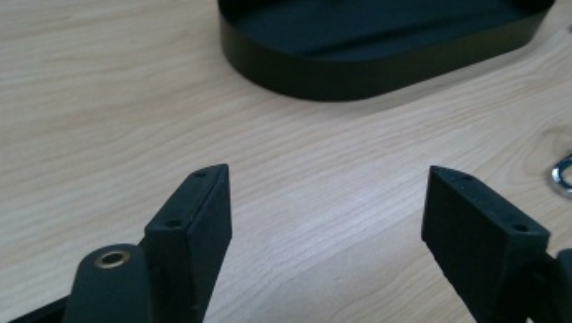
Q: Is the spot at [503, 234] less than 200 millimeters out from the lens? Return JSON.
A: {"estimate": true}
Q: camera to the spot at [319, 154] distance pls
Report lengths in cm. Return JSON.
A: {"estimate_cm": 20.1}
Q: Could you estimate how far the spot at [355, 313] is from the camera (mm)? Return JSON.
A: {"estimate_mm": 143}
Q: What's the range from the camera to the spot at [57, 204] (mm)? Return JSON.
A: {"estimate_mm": 172}
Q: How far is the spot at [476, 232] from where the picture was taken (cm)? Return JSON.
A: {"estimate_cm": 7.6}
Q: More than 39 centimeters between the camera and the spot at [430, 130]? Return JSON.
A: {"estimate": false}
